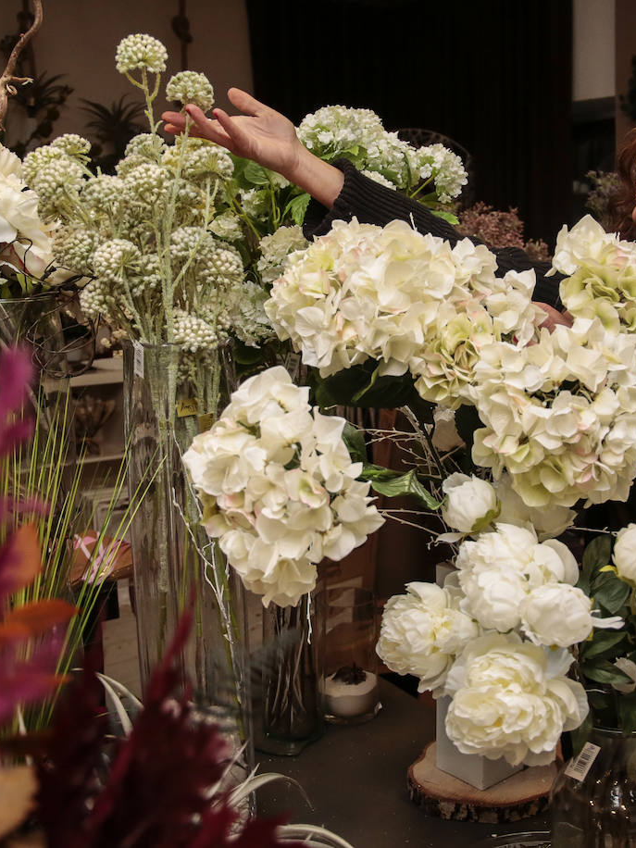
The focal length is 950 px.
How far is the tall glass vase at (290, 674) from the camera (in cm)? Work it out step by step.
Opposite edges: (283, 608), (288, 756)
Physical size ~ 17.4 cm
Size in the image = sqrt((288 - 283)**2 + (756 - 608)**2) = 148 px
Distance from the camera = focal length * physical size / size in the image = 950 * 17.4 / 148 = 111.7 cm
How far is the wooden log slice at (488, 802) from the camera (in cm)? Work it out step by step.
Opposite edges: (407, 775), (549, 798)
Physical size ~ 15.1 cm
Size in the image = sqrt((549 - 407)**2 + (798 - 775)**2) = 144 px
Distance from the camera = focal length * physical size / size in the image = 950 * 15.1 / 144 = 99.6 cm
